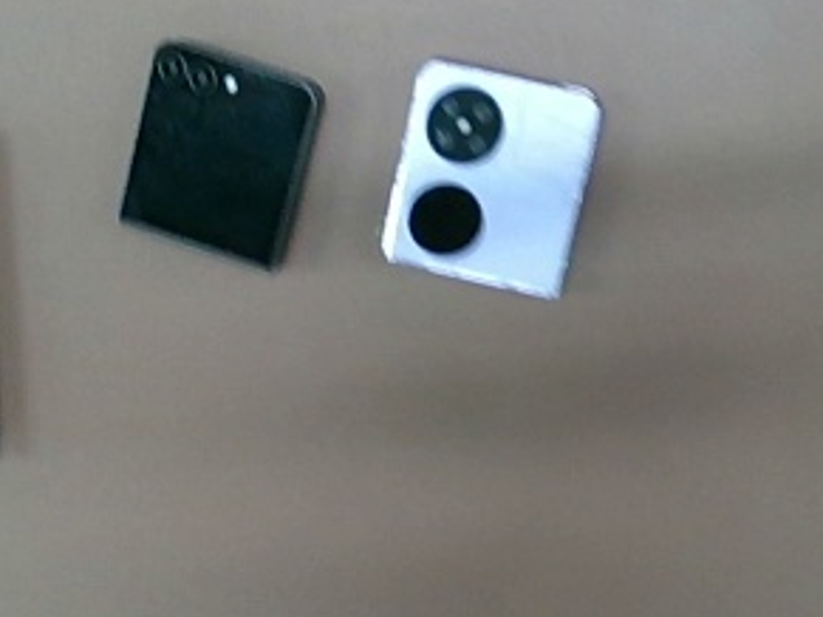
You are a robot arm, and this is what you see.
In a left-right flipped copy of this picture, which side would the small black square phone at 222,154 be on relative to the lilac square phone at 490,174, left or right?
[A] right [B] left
A

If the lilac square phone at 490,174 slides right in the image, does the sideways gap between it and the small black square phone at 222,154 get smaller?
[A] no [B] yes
A

